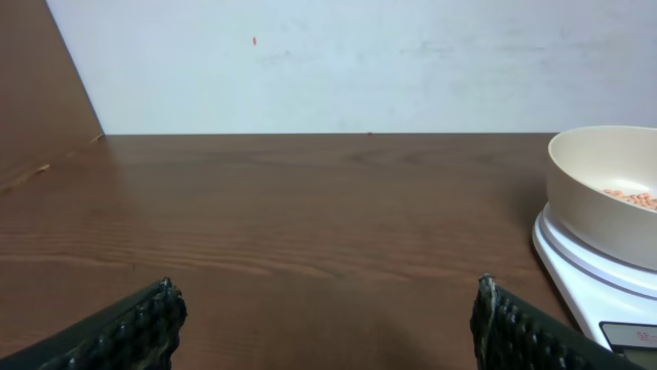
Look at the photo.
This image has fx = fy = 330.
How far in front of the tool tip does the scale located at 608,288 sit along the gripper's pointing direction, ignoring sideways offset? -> Roughly 13.1cm
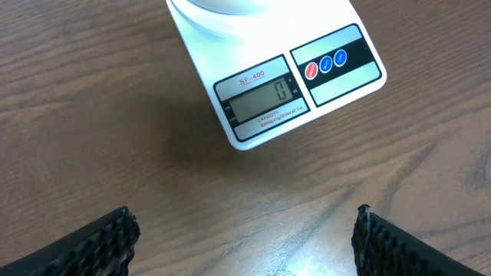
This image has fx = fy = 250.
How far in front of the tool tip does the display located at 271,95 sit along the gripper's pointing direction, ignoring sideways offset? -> Roughly 13.6cm
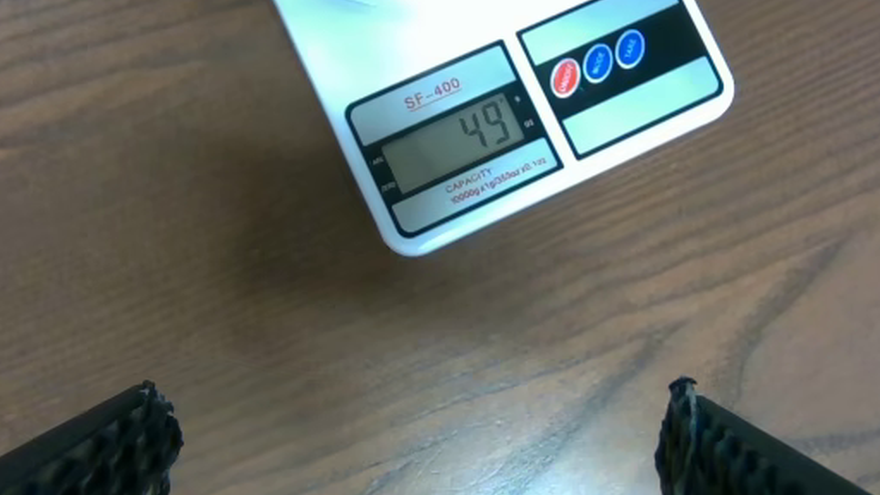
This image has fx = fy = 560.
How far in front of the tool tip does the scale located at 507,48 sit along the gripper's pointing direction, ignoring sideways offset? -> Roughly 15.4cm
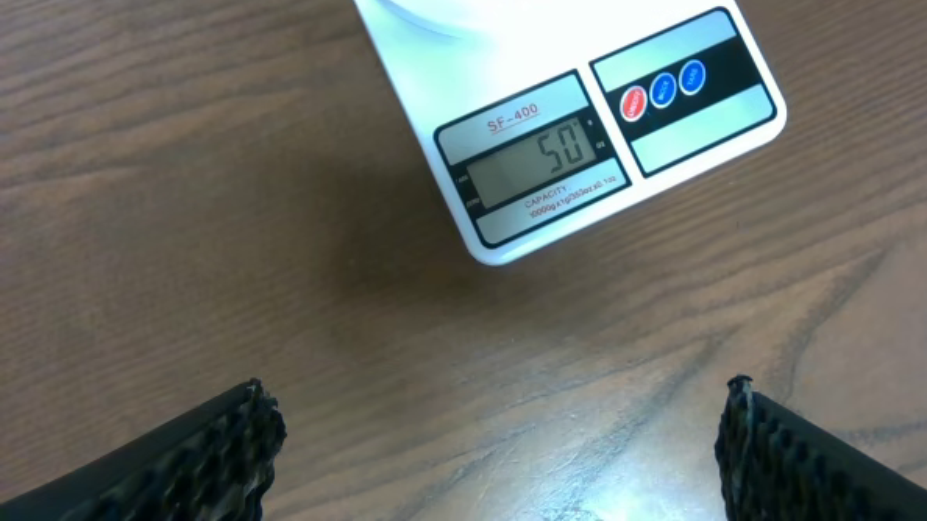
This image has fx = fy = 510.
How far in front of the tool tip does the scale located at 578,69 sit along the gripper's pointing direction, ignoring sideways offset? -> Roughly 15.6cm
